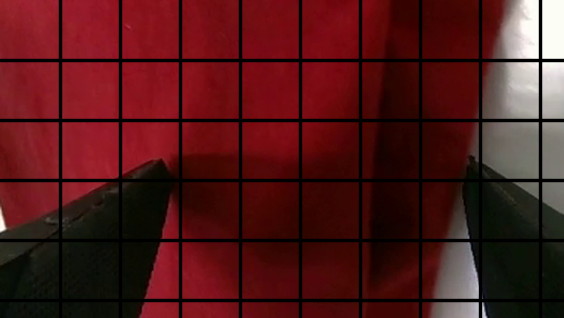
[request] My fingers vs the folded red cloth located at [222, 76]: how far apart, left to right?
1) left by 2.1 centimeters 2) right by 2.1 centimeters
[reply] 1) left by 2.1 centimeters
